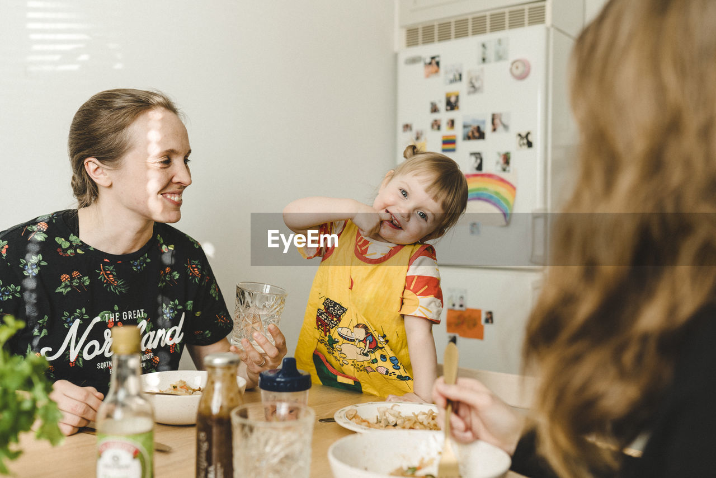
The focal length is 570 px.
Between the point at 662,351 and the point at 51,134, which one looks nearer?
the point at 662,351

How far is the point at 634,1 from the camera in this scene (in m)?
0.53

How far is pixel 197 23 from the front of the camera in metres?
2.03

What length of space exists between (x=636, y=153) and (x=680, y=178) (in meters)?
0.04

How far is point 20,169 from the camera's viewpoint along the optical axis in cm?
161

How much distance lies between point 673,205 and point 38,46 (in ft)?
5.63

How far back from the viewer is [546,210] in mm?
2494

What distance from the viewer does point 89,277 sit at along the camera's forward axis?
4.29 ft

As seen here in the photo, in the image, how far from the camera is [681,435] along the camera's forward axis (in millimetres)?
450

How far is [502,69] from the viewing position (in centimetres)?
258

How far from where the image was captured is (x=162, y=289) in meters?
1.42

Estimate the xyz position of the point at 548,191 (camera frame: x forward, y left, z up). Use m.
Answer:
(2.52, -0.84, 0.21)

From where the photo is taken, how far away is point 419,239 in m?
1.57

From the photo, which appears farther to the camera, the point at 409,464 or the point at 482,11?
the point at 482,11

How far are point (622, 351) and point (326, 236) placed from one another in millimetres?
1128

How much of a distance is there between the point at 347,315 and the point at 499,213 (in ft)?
4.40

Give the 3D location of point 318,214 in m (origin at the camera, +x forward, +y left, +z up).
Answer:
(1.46, 0.10, 0.06)

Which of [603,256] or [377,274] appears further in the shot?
[377,274]

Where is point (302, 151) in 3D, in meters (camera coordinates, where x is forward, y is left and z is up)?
(2.48, 0.24, 0.38)

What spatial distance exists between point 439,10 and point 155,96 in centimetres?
181

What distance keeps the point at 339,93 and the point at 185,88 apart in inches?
33.0

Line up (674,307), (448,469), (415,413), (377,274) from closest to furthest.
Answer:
(674,307)
(448,469)
(415,413)
(377,274)

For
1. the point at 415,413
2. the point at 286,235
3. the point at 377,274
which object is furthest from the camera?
the point at 286,235
